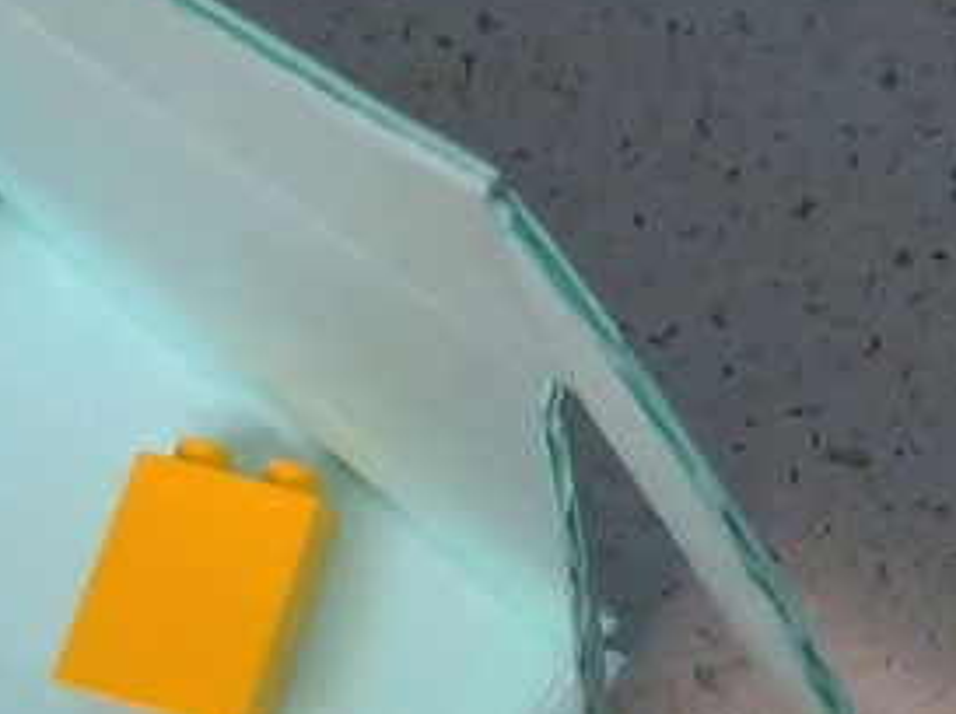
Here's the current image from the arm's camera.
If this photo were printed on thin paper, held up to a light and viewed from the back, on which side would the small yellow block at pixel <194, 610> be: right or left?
right
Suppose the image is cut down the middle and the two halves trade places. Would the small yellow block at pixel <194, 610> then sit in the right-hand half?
yes
